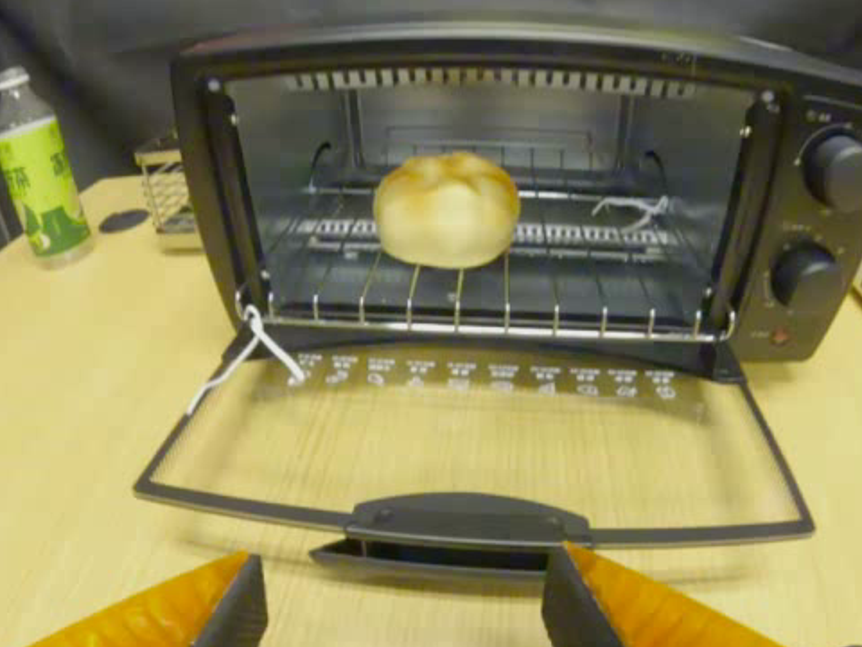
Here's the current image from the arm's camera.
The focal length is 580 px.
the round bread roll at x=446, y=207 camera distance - 26.5cm.
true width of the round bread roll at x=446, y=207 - 7.2cm.
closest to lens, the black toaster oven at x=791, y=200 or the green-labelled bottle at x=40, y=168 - The black toaster oven.
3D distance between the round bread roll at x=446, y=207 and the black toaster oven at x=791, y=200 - 16.3cm.
